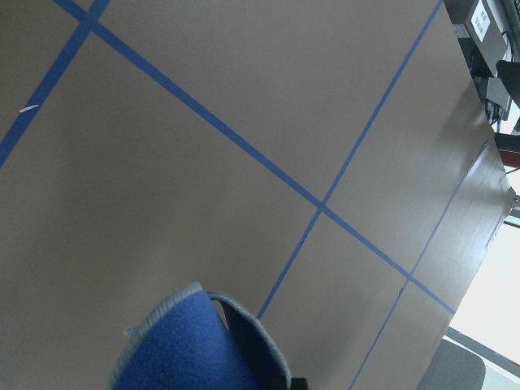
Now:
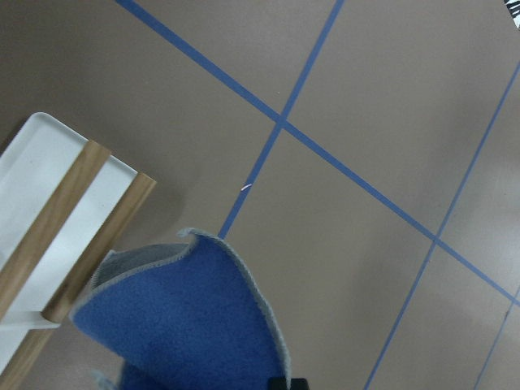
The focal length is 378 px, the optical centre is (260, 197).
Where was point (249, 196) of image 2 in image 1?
[35, 121]
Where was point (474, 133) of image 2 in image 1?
[373, 88]
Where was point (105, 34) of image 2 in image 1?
out of view
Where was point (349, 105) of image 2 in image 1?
[203, 18]
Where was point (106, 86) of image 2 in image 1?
out of view
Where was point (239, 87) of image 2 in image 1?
out of view
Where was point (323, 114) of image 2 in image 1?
[161, 24]
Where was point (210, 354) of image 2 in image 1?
out of view
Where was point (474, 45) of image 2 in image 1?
out of view
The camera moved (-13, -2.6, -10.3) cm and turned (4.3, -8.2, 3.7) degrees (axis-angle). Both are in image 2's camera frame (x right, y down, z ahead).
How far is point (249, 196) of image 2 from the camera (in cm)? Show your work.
Same point in image 1: (35, 121)
Lens distortion: small
Without the rotation = (35, 121) rotated by (-4.3, 8.2, -3.7) degrees = (102, 166)
Disparity in x = 102 - 249 = -147 px
Pixels from centre = 102 - 260 = -158 px
Depth = (focal length · move right - pixels from centre · move ahead) / disparity = (378 · (-13) - (-158) · (-10.3)) / (-147) = (-4914 - 1627.4) / (-147) = -6541.4 / (-147) = 44.5 cm
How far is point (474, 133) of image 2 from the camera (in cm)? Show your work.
Same point in image 1: (373, 88)
Lens distortion: small
Without the rotation = (373, 88) rotated by (-4.3, 8.2, -3.7) degrees = (425, 104)
Disparity in x = 425 - 474 = -49 px
Pixels from centre = 425 - 260 = 165 px
Depth = (focal length · move right - pixels from centre · move ahead) / disparity = (378 · (-13) - 165 · (-10.3)) / (-49) = (-4914 - (-1699.5)) / (-49) = -3214.5 / (-49) = 65.6 cm
